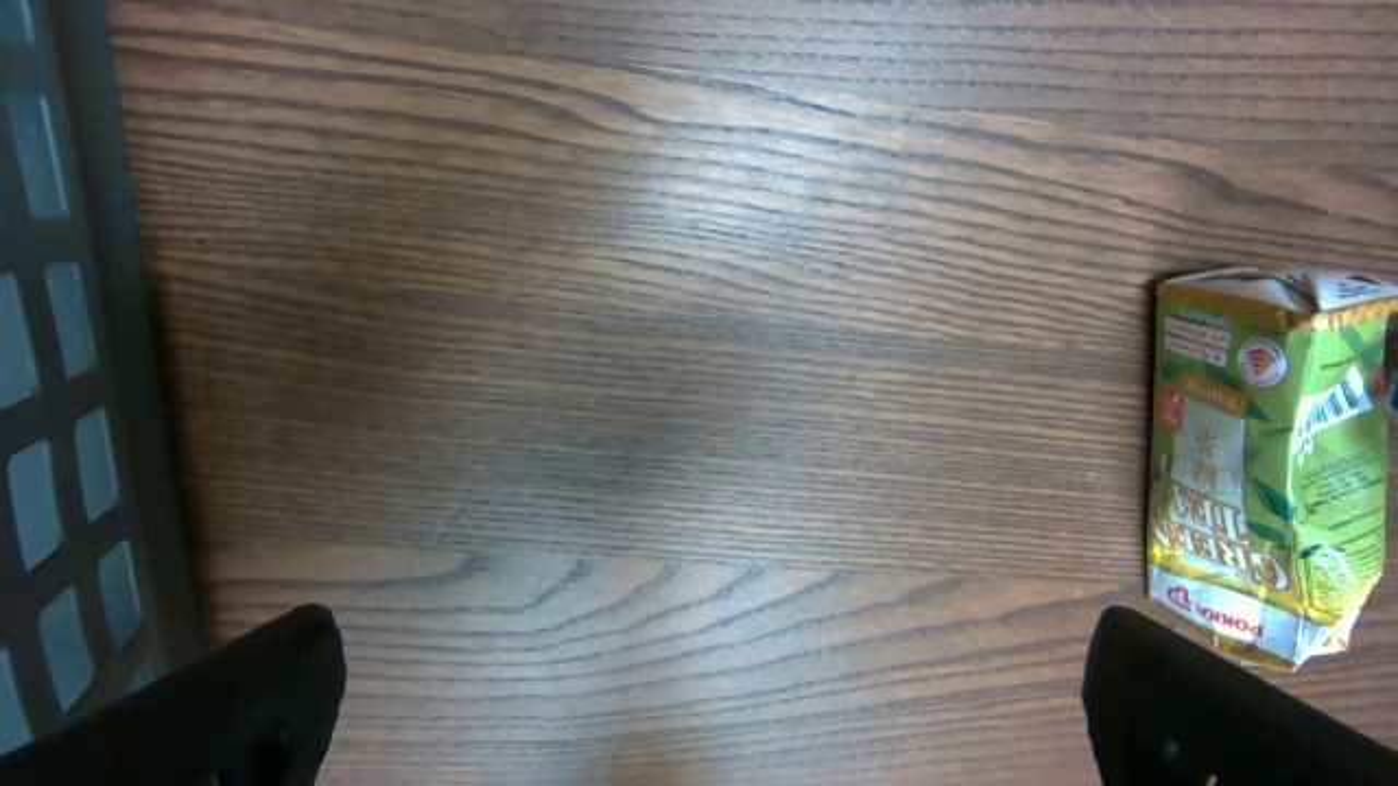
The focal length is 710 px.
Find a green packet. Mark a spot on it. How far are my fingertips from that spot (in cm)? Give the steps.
Where the fingertips would meet: at (695, 646), depth ≈ 9.5 cm
Green packet: at (1270, 429), depth ≈ 22.5 cm
Forward = object depth - fingertip depth = 22.5 - 9.5 = 13.0 cm
Right of the fingertips ≈ 18.3 cm
Down from the fingertips ≈ -2.3 cm
Straight-line distance = sqrt(forward^2 + right^2 + down^2) = sqrt(13.0^2 + 18.3^2 + (-2.3)^2) = 22.6 cm
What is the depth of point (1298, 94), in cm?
23.3
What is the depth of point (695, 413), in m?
0.245
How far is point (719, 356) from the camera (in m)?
0.240
